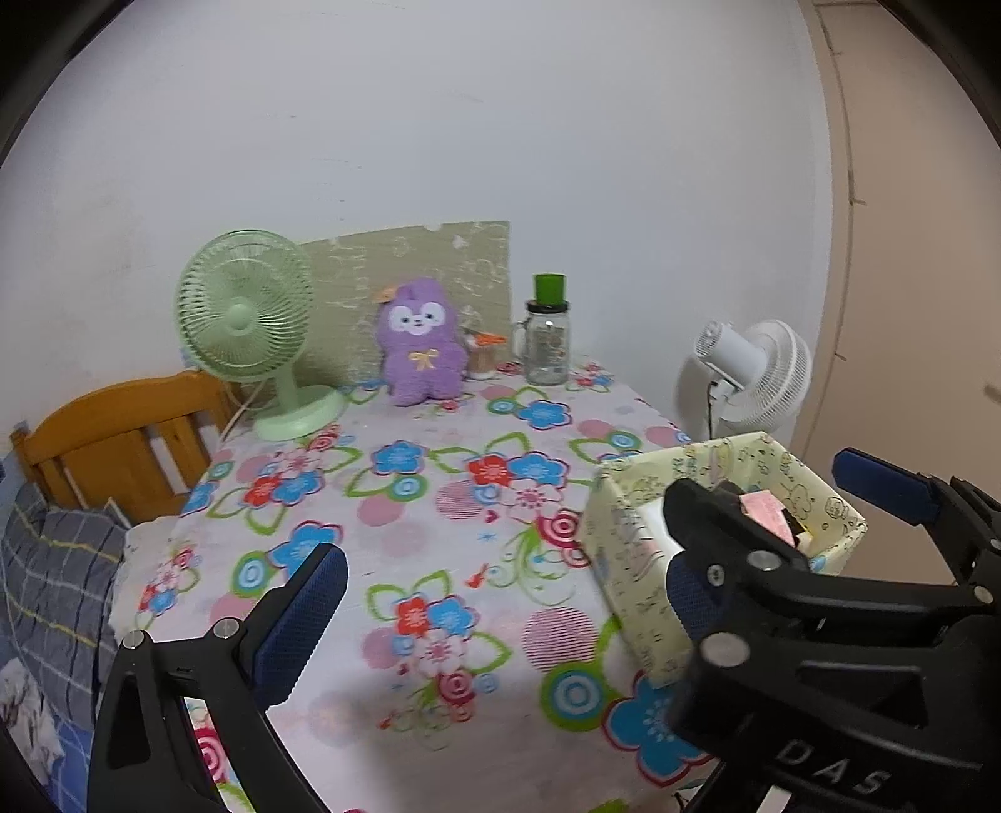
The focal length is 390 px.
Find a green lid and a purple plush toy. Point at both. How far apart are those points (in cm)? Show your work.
Green lid: pixel (550, 290), depth ≈ 58.8 cm
Purple plush toy: pixel (421, 344), depth ≈ 59.2 cm
Difference in the image plane ≈ 22.5 cm
Depth difference = 59.2 - 58.8 = 0.4 cm
Straight-line distance = sqrt(difference in the image plane^2 + depth difference^2) = sqrt(22.5^2 + 0.4^2) = 22.5 cm
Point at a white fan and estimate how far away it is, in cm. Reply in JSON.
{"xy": [751, 376], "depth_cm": 71.6}
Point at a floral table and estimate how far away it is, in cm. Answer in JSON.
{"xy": [401, 501], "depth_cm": 41.0}
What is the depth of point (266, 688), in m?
0.06
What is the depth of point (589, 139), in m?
0.58
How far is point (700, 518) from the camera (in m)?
0.09
